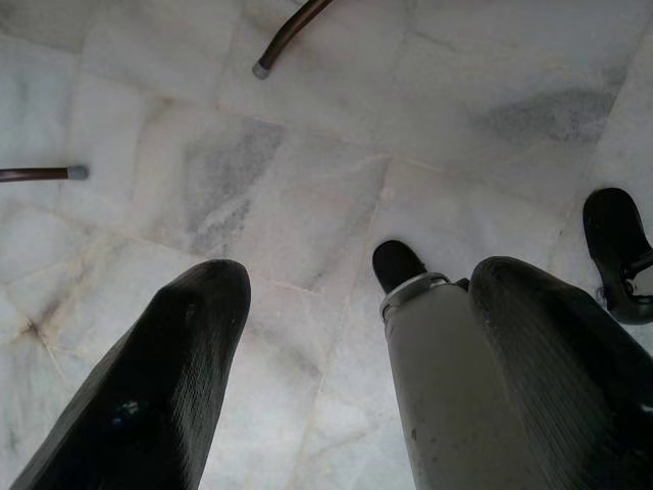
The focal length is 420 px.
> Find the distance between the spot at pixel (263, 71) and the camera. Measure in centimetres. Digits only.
67.5
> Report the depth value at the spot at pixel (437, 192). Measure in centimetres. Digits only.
64.1
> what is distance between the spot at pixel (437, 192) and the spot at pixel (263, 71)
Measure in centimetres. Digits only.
34.1
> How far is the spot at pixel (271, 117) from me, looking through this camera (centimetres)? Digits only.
68.3
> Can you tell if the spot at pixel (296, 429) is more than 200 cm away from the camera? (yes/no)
no
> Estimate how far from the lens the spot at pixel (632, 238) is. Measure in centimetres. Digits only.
58.0
